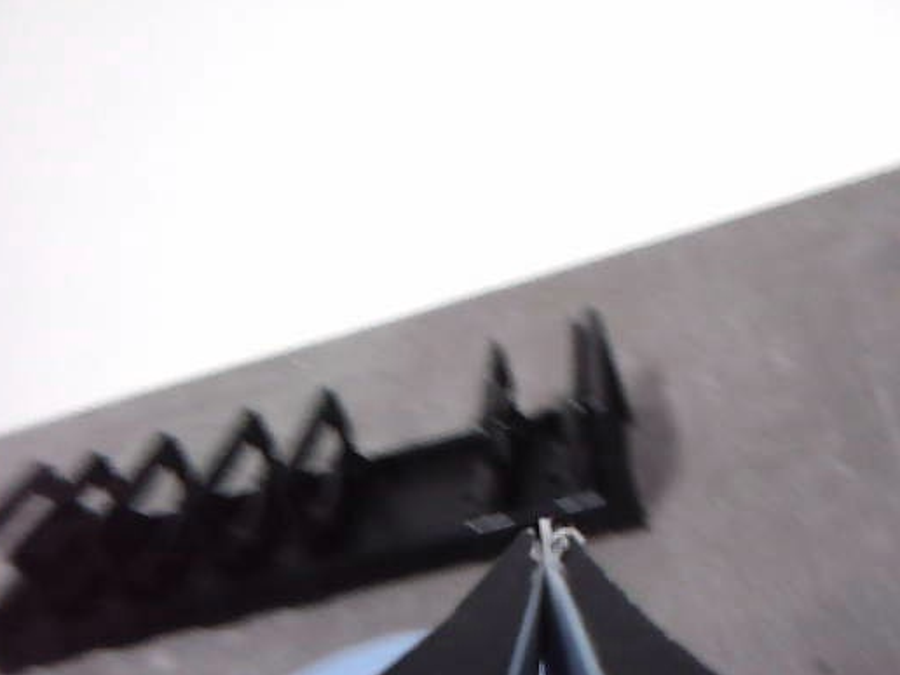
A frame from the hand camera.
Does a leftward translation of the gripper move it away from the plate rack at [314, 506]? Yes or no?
no
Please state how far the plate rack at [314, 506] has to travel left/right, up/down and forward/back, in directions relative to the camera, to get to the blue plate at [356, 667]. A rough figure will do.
right by 2 in; down by 3 in; back by 3 in
